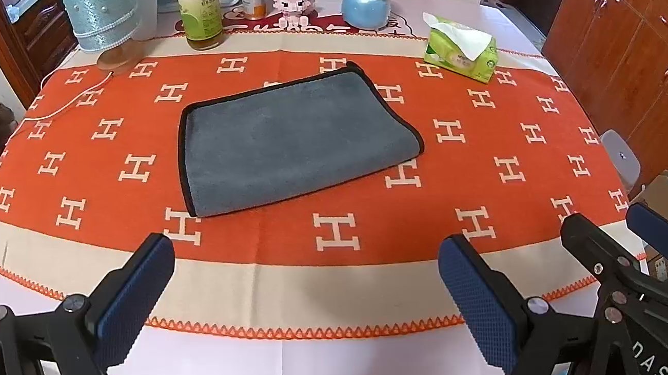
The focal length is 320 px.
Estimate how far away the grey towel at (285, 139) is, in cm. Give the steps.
True size: about 29.7 cm
Edge pixels: (178, 168), (394, 110)
Size in the image = sqrt((394 - 178)^2 + (168 - 110)^2) = 224 px
Distance = focal length * true size / size in the image = 320 * 29.7 / 224 = 42.4 cm
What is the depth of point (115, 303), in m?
0.07
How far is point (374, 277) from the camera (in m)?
0.30
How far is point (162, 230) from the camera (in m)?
0.33
